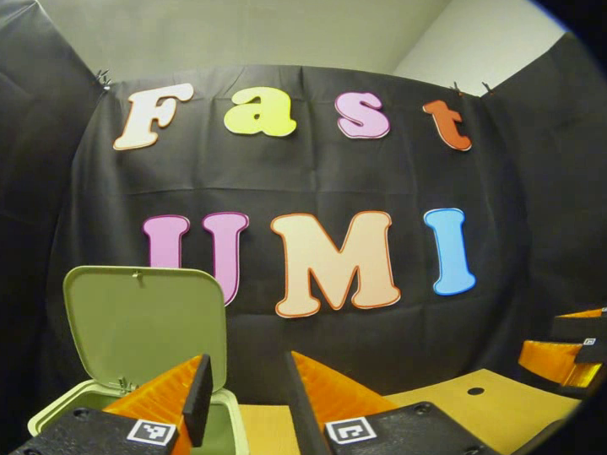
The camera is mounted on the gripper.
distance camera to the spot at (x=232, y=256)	67 cm.
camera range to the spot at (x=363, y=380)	63 cm.
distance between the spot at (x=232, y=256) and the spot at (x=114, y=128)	67 cm.
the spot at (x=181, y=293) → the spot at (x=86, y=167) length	77 cm.
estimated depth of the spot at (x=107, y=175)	67 cm.
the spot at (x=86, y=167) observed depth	66 cm.
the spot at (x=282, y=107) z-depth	81 cm.
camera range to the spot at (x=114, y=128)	71 cm.
